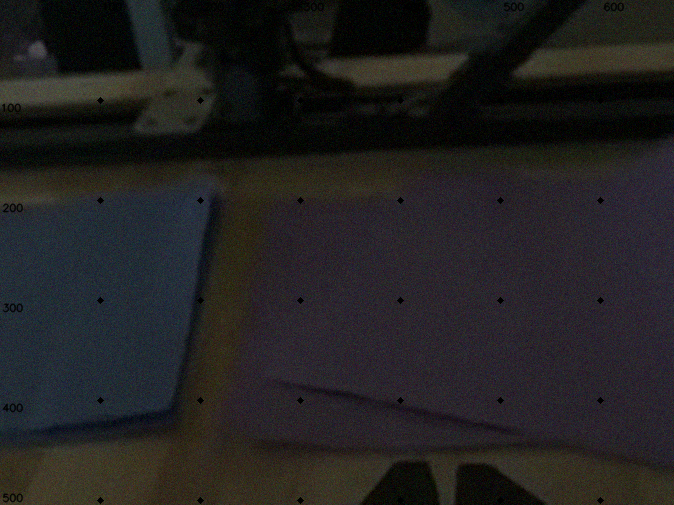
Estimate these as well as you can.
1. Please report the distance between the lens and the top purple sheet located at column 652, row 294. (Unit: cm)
47.8 cm
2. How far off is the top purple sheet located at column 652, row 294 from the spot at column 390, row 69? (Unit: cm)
33.7 cm
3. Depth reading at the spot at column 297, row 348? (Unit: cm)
47.3 cm
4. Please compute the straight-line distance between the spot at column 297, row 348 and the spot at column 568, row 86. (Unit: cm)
32.9 cm
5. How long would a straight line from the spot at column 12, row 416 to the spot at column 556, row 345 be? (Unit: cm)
27.3 cm
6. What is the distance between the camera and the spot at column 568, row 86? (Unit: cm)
68.1 cm
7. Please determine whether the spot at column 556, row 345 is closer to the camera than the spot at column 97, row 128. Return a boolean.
true
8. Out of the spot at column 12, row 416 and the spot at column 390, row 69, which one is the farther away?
the spot at column 390, row 69
